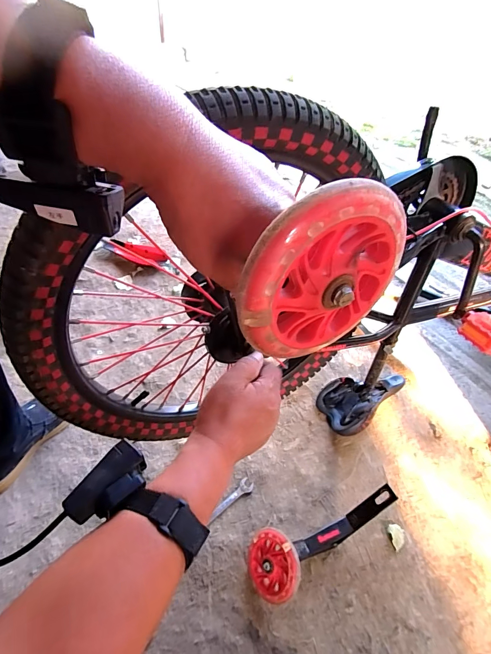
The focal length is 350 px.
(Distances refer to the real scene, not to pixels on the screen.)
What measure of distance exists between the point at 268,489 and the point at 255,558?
13.8cm

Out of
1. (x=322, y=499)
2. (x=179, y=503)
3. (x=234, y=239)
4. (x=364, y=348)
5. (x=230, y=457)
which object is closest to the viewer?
(x=234, y=239)

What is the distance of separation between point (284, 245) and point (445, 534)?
31.25 inches

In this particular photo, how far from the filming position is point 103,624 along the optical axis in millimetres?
210

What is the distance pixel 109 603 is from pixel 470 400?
3.018 feet

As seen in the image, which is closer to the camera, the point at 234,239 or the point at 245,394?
the point at 234,239

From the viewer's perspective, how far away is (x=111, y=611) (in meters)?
0.22

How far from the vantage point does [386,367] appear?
3.103ft

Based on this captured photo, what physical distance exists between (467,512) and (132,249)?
1179 mm

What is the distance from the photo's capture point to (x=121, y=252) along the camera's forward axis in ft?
3.91

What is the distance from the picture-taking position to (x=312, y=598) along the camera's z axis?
0.62m

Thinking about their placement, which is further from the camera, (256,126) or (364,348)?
(364,348)

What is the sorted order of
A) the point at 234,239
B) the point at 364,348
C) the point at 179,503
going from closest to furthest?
the point at 234,239 < the point at 179,503 < the point at 364,348

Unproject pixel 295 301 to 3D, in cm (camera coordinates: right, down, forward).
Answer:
(2.7, -1.4, 19.2)

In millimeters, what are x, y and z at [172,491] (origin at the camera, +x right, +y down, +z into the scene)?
(-61, 137, 291)

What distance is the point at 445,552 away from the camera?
677 millimetres

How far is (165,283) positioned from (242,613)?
35.12 inches

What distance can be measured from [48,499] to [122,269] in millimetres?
749

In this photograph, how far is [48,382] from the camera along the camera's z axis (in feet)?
1.27

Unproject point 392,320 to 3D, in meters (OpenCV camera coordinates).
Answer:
(0.278, -0.013, 0.662)

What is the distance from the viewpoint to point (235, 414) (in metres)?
0.34

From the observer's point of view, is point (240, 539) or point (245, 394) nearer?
point (245, 394)

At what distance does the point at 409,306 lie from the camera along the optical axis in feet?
2.11
